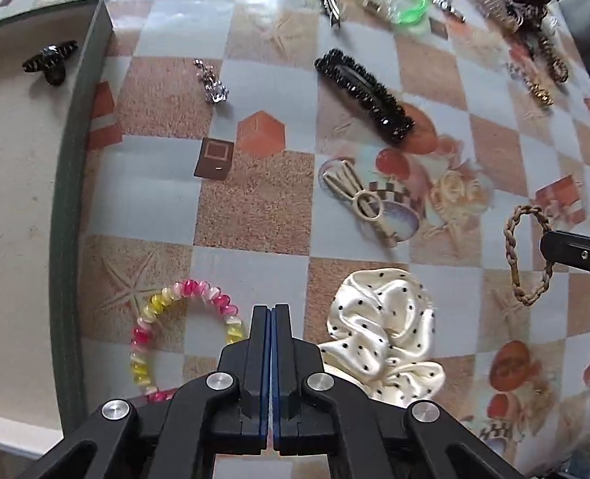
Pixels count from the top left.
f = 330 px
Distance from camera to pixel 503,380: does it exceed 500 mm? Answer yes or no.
No.
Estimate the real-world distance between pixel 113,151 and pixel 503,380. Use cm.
Around 32.7 cm.
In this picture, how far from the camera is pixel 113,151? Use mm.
Around 179 mm.
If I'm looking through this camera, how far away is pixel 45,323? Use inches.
Around 6.0 in.
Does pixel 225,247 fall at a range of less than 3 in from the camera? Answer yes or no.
No.
